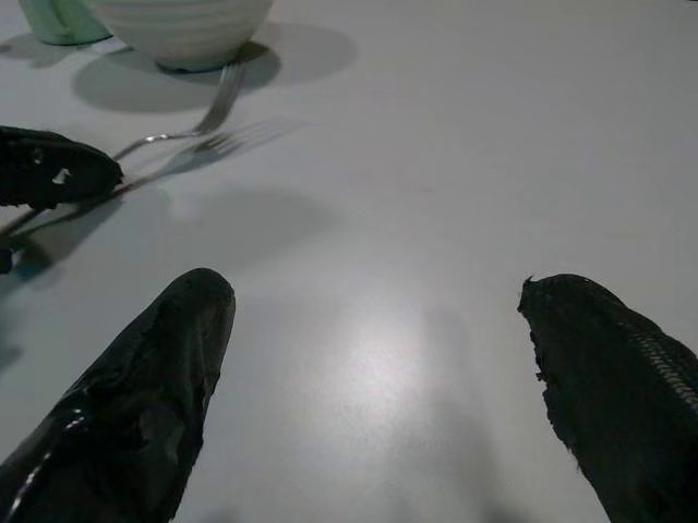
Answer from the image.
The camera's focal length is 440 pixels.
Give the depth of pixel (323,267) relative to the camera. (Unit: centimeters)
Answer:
19.1 centimeters
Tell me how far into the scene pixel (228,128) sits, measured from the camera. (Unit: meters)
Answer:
0.281 meters
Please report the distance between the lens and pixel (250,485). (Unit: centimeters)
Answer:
12.8 centimeters
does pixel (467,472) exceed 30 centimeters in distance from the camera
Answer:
No
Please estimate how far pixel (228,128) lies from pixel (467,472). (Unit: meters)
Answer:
0.237 meters
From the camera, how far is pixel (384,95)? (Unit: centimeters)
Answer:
31.5 centimeters
